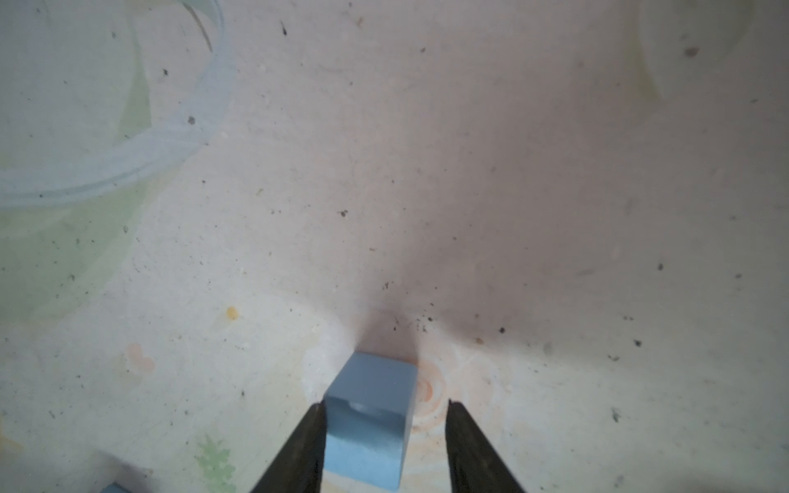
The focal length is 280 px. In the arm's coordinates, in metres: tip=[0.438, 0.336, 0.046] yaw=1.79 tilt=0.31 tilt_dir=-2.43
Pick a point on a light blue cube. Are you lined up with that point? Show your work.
Light blue cube: at (368, 399)
Spot straight below the gripper: (384, 418)
Gap right in the picture ≈ -0.006 m
Gap up in the picture ≈ 0.006 m
Picture right, in the arm's axes = (cos(yaw), sin(yaw)) = (cos(1.79), sin(1.79)) = (-0.217, 0.976)
Picture up, in the arm's axes = (-sin(yaw), cos(yaw)) = (-0.976, -0.217)
Move = gap right × picture right + gap up × picture up = -0.006 × (-0.217, 0.976) + 0.006 × (-0.976, -0.217) = (-0.005, -0.007) m
New position = tip + move = (0.438, 0.336) + (-0.005, -0.007) = (0.433, 0.329) m
Distance to move = √((-0.005)² + (-0.007)²) = 0.009 m
Lined up (within 0.02 m)? 0.009 < 0.02, so yes
